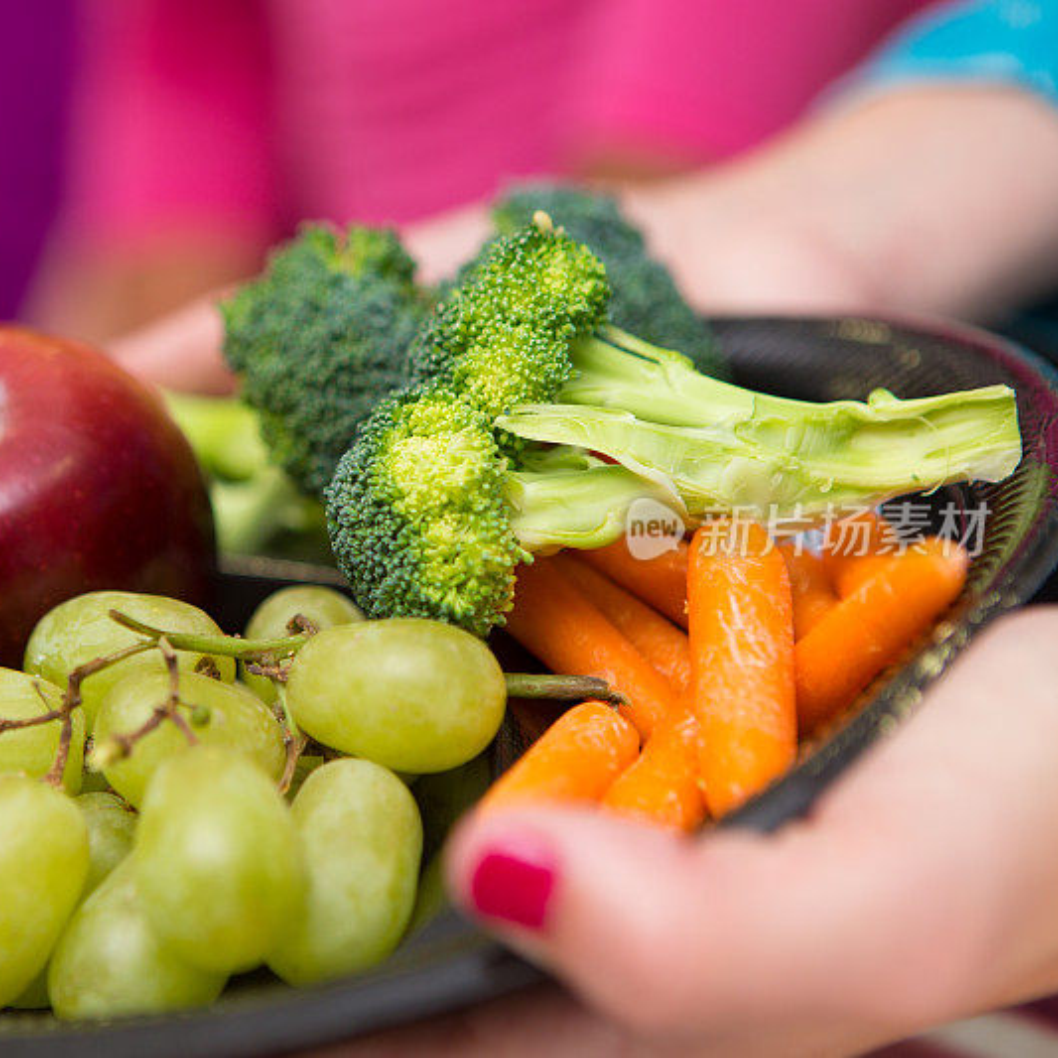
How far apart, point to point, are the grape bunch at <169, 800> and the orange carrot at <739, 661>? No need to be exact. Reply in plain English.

That's roughly 8cm.

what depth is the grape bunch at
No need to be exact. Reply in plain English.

It's about 21cm away.

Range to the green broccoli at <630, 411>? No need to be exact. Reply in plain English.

27cm.

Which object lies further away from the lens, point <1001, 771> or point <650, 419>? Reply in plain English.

Point <650, 419> is more distant.

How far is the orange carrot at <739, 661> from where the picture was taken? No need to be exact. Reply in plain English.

24cm or so.

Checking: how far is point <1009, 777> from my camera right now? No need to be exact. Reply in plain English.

I'd say 21cm.

